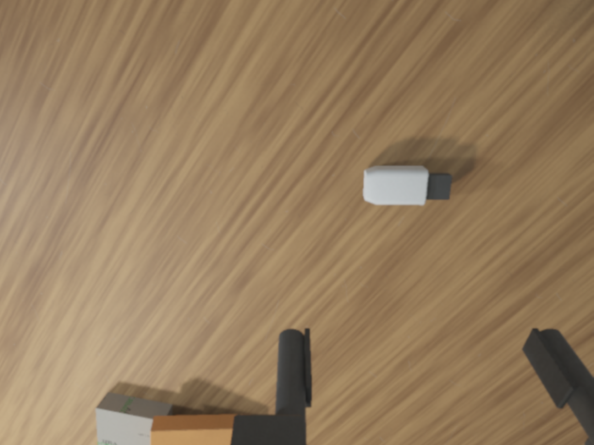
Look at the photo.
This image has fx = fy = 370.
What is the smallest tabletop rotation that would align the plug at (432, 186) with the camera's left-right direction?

Approximately 1°.

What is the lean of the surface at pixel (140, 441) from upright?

Approximately 90°.

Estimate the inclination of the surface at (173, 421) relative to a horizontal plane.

Approximately 90°.

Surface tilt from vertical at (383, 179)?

Approximately 88°.

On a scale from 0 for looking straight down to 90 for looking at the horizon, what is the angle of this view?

Approximately 20°.

